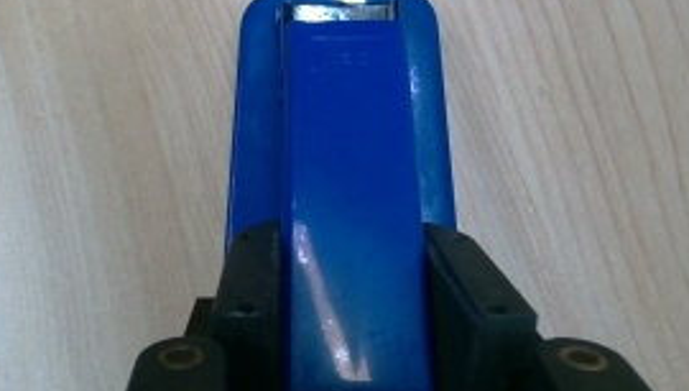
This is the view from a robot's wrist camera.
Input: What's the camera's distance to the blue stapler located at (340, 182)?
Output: Approx. 0.094 m
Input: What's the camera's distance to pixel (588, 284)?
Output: Approx. 0.149 m
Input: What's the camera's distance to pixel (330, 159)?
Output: Approx. 0.096 m
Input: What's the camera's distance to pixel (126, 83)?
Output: Approx. 0.150 m
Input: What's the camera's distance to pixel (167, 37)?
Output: Approx. 0.153 m
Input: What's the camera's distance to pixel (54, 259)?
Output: Approx. 0.142 m
